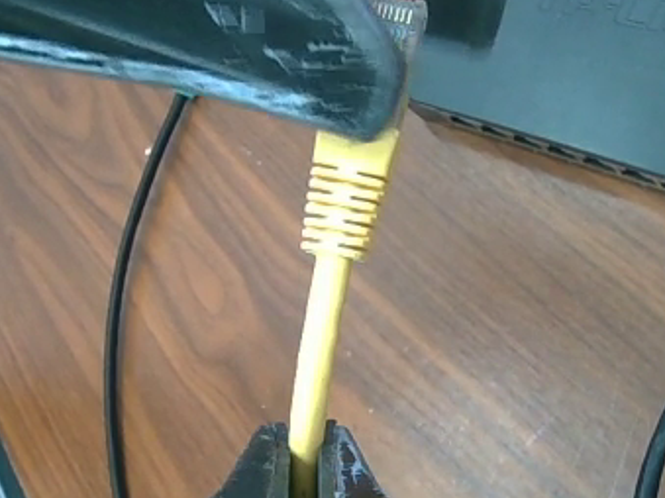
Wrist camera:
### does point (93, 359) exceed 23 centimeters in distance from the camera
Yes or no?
Yes.

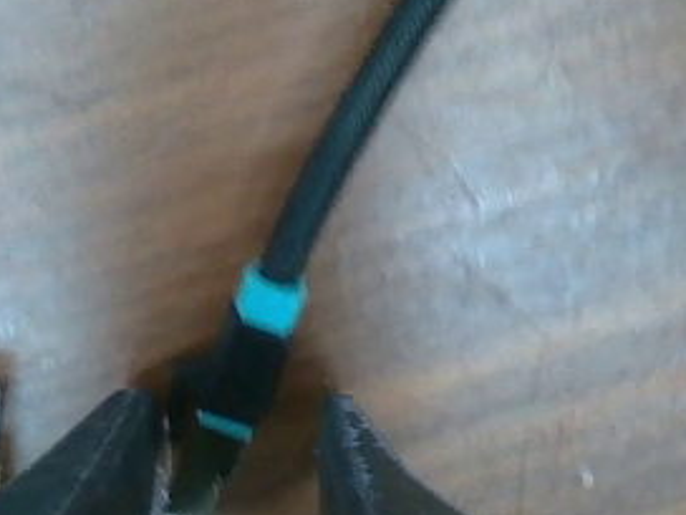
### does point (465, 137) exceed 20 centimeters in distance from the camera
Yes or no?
No.

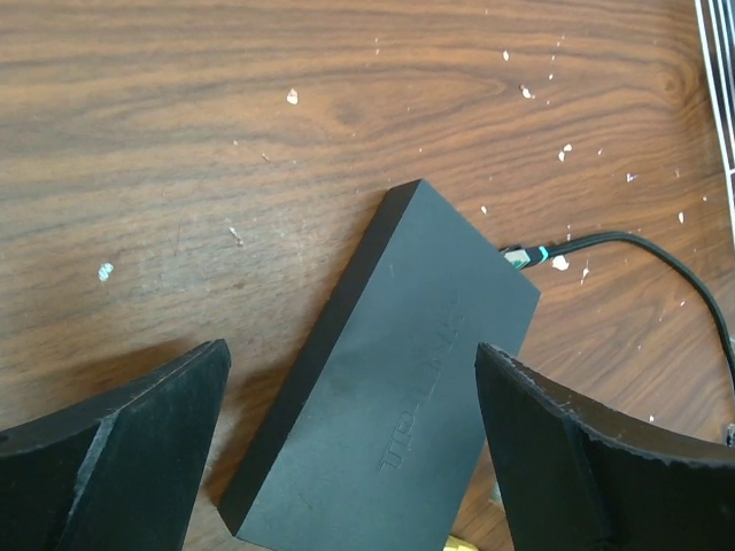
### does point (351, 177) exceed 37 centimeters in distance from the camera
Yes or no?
No.

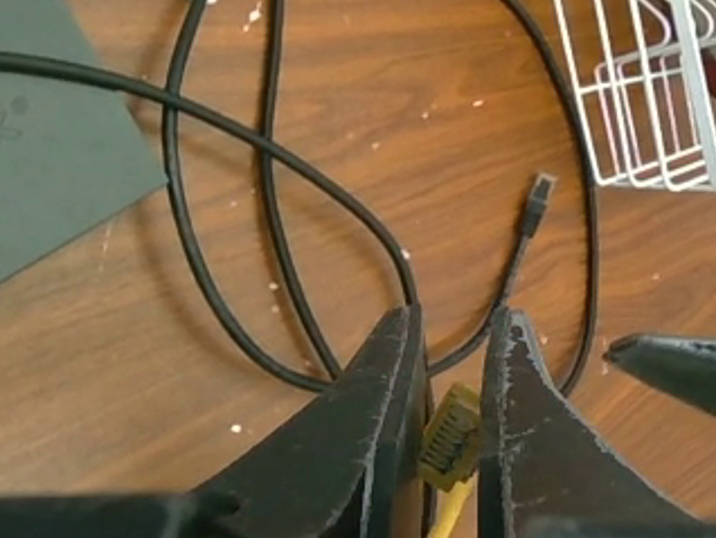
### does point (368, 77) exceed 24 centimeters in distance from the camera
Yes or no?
Yes.

